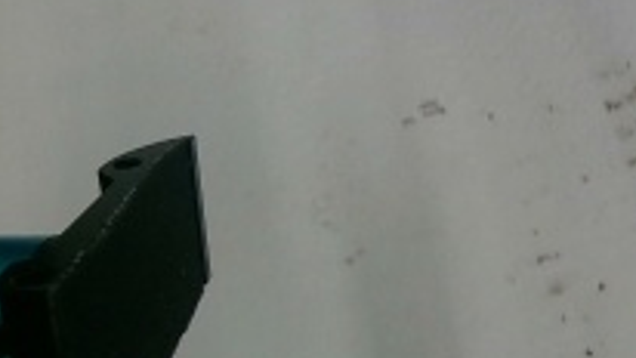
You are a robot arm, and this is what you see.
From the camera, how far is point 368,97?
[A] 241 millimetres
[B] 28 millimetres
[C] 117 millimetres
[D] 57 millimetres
A

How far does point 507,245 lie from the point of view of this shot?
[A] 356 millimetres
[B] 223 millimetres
B

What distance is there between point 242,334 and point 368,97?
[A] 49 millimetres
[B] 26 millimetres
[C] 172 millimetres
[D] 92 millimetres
D

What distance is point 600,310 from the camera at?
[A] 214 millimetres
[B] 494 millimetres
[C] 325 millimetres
A

